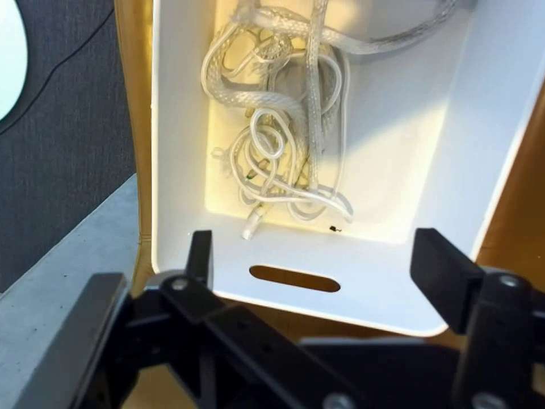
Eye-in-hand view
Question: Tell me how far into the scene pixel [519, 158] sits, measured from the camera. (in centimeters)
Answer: 50.2 cm.

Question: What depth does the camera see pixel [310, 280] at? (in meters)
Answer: 0.470 m.

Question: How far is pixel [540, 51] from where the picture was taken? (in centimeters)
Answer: 31.0 cm.

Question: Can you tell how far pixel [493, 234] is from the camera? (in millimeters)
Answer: 535 mm.

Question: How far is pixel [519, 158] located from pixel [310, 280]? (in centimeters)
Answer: 27.8 cm.

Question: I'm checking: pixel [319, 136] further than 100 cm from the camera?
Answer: Nope.

